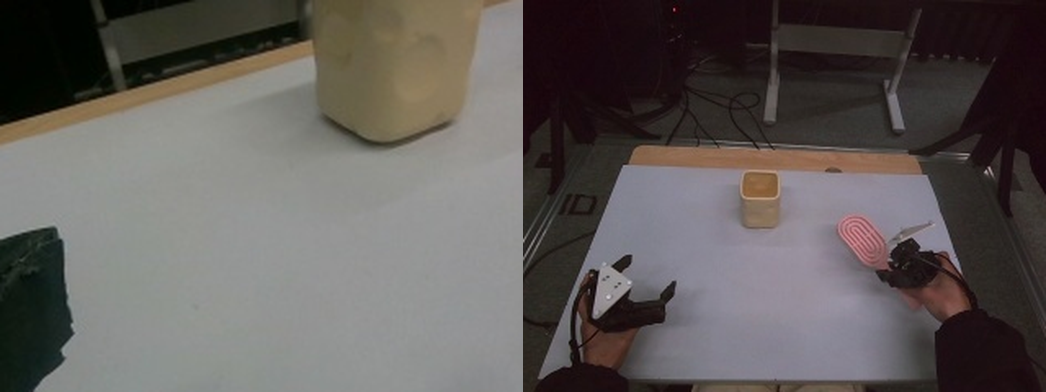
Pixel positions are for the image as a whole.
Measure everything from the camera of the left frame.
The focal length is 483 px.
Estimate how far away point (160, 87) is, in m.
0.495
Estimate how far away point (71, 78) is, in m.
1.608
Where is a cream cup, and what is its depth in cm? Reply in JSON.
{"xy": [395, 47], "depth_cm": 26.9}
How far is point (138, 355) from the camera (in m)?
0.205
